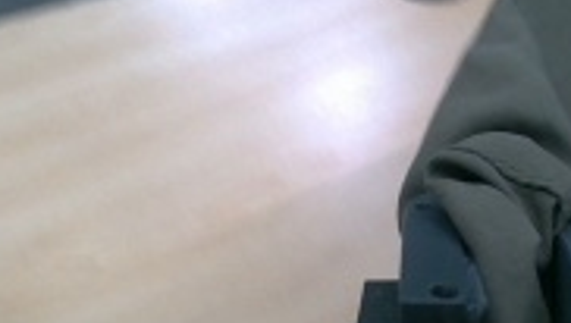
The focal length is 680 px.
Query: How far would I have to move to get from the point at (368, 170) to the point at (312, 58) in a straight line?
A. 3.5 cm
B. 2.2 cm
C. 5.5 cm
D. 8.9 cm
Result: D. 8.9 cm
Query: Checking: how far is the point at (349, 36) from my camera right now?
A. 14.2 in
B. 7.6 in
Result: A. 14.2 in
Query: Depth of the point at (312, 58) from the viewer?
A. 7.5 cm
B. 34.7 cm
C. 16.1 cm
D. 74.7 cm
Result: B. 34.7 cm
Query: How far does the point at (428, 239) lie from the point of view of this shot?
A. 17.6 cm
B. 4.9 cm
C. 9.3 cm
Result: C. 9.3 cm
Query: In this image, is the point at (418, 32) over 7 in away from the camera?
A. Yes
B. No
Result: A. Yes
